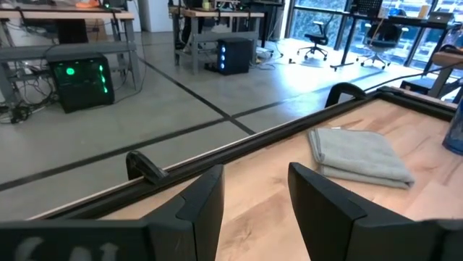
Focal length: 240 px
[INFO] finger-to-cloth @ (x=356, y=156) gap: 36 centimeters.
